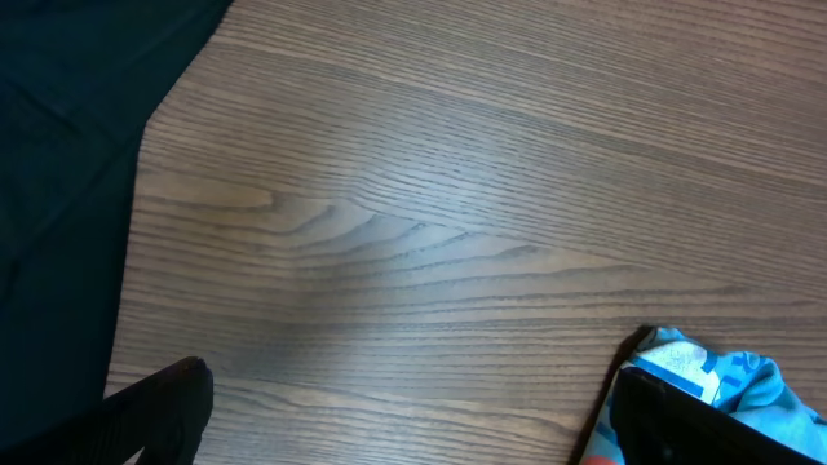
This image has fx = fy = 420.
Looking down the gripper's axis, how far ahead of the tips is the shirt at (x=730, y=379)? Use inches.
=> 6
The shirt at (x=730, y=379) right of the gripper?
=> Yes
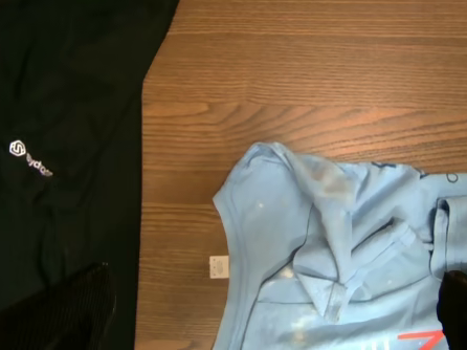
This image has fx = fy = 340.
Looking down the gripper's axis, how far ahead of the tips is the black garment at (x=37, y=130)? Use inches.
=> 12
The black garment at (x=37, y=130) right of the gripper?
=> No
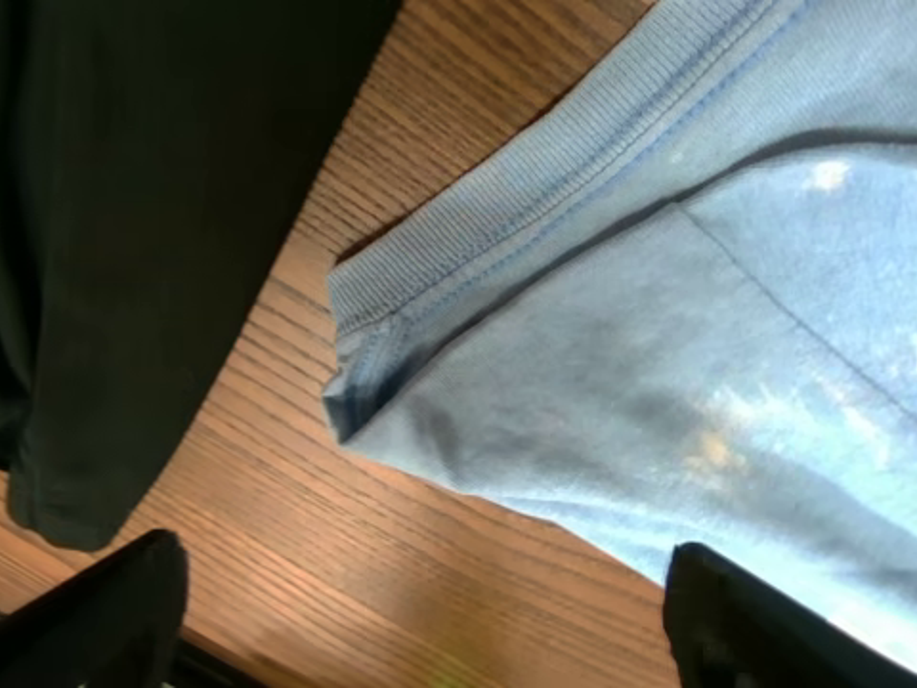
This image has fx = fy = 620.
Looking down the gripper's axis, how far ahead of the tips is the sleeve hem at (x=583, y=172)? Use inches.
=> 3
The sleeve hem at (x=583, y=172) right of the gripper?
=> Yes
